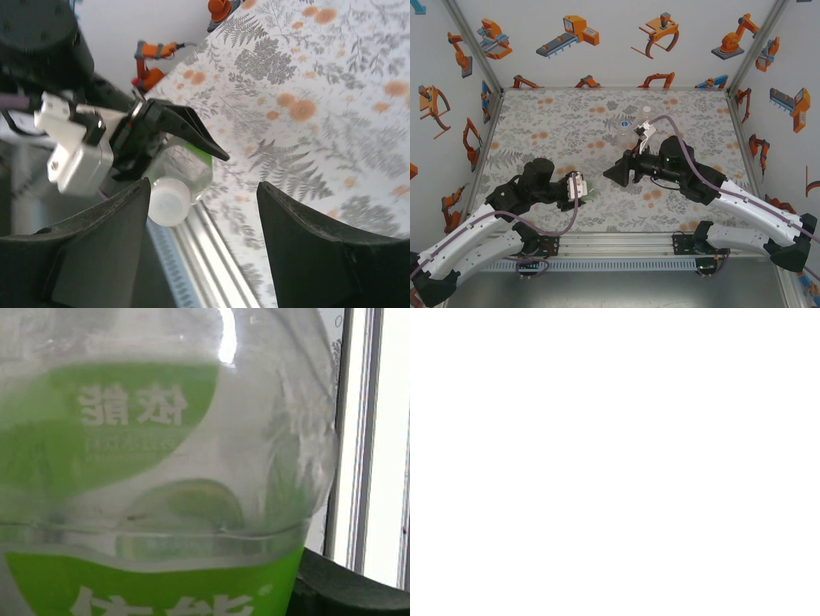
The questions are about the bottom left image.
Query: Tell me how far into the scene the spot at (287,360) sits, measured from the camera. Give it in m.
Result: I'd say 0.304 meters.
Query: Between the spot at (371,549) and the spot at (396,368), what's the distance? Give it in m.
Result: It comes to 0.117 meters.
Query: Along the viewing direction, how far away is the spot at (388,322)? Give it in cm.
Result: Roughly 31.1 centimeters from the viewpoint.
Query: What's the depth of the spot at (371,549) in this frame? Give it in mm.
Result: It's 301 millimeters away.
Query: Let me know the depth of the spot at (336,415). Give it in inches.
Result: Estimated at 12.1 inches.
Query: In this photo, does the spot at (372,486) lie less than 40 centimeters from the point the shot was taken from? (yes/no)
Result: yes
